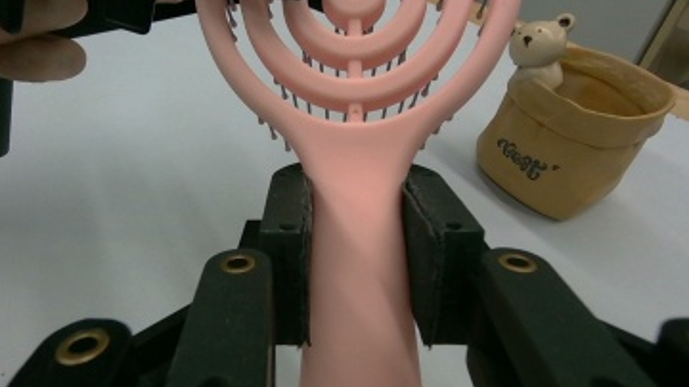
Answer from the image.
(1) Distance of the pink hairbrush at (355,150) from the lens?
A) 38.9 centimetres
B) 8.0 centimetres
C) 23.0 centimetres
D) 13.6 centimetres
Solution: B)
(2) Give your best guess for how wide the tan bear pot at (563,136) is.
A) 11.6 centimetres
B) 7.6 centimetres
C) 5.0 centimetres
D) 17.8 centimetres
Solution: B)
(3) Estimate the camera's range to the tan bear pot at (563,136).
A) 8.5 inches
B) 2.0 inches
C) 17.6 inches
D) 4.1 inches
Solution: A)
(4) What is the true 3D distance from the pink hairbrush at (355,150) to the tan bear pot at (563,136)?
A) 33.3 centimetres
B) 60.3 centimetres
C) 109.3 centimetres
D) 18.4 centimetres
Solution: D)
